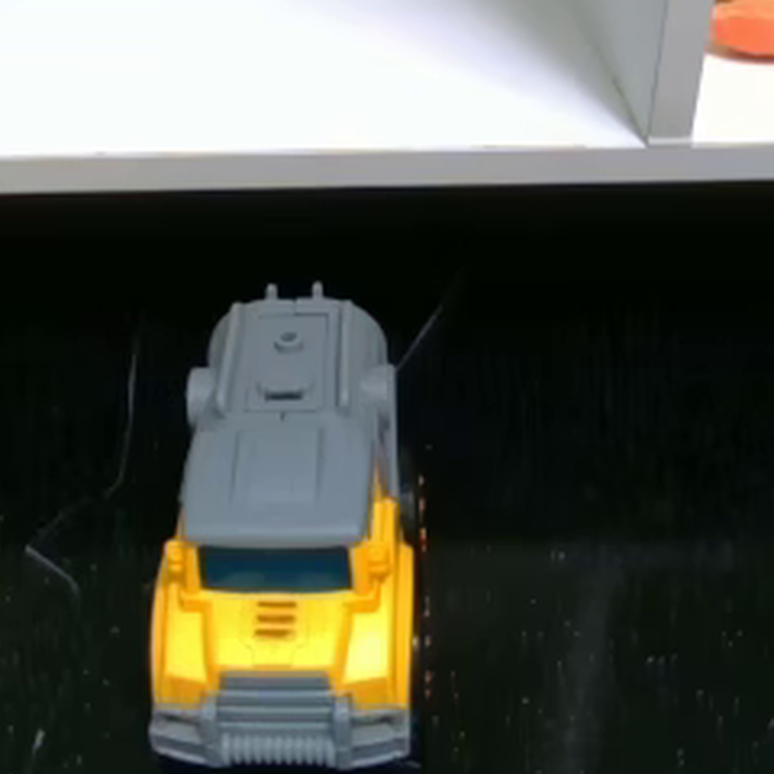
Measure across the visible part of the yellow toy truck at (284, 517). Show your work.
Actual size ~ 10.7 cm
Edges: (279, 761), (290, 300)
Size in the image = sqrt((290 - 279)**2 + (761 - 300)**2) = 461 px
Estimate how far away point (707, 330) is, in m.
0.368
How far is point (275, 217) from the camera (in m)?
0.441
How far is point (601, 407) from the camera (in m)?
0.336
